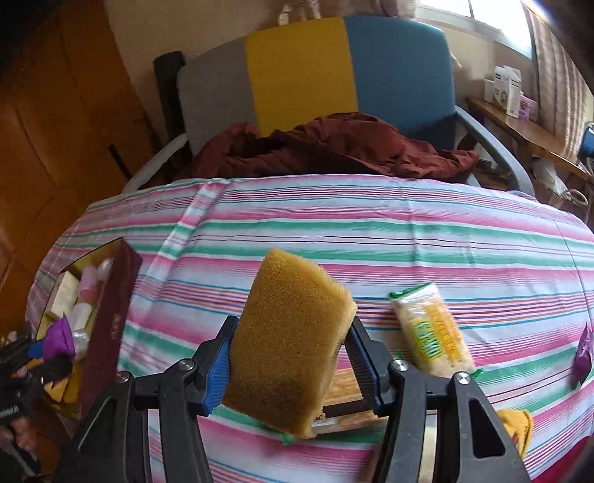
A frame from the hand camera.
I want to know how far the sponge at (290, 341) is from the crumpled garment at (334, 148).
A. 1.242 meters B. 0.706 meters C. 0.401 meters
C.
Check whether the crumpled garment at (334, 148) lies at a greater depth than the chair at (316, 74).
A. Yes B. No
B.
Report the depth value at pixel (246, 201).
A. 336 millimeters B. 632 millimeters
A.
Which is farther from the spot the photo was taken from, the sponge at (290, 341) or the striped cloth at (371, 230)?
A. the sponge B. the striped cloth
B.
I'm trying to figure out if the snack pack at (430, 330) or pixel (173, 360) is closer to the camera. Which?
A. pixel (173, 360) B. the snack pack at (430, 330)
B.
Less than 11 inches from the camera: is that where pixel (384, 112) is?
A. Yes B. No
B.
